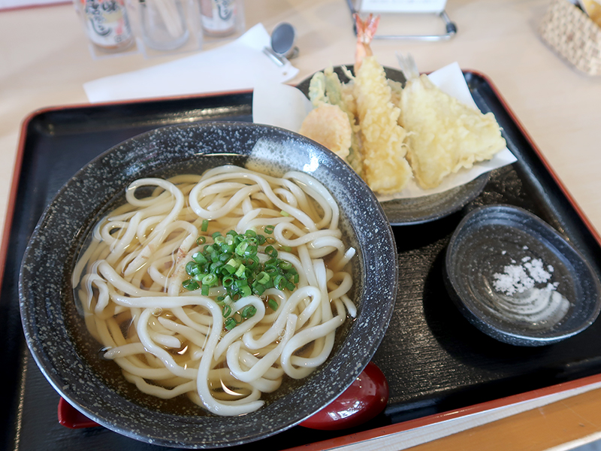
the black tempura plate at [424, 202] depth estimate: 281 millimetres
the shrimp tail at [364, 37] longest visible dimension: 45 millimetres
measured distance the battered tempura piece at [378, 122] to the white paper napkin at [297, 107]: 56 millimetres
